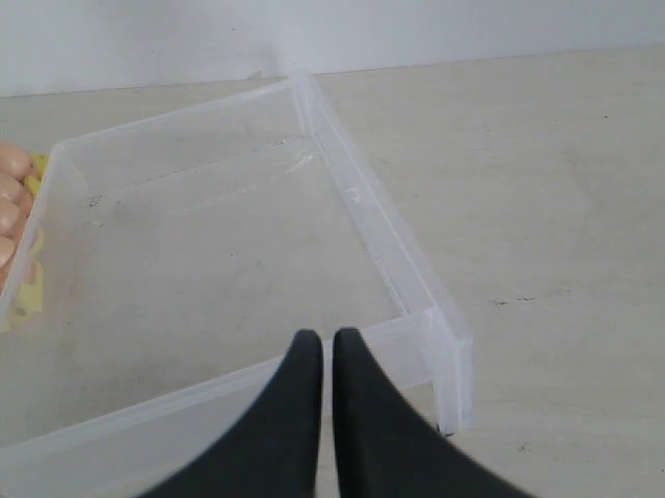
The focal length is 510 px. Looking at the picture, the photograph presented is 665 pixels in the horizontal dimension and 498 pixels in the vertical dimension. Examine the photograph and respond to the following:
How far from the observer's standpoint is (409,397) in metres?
0.289

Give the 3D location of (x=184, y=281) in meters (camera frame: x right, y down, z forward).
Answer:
(-0.110, 0.041, 0.387)

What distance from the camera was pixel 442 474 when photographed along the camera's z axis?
0.064 metres

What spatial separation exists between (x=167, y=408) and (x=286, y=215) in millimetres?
216

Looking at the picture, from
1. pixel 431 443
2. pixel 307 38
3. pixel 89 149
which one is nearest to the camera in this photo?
pixel 431 443

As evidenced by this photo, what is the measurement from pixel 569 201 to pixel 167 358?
31.5cm

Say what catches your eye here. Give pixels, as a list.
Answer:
- clear box (342, 166)

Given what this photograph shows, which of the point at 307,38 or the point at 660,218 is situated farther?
the point at 307,38

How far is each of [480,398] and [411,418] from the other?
0.225m

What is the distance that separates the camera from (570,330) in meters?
0.310

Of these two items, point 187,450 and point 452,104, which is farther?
point 452,104

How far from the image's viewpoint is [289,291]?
14.29 inches

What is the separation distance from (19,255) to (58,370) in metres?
0.085

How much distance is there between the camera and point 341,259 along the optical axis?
38.1 cm

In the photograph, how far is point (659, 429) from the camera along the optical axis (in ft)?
0.847

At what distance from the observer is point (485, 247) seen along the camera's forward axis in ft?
1.219

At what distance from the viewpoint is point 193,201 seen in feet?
1.539

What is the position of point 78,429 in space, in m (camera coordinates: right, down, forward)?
(-0.119, 0.095, 0.244)
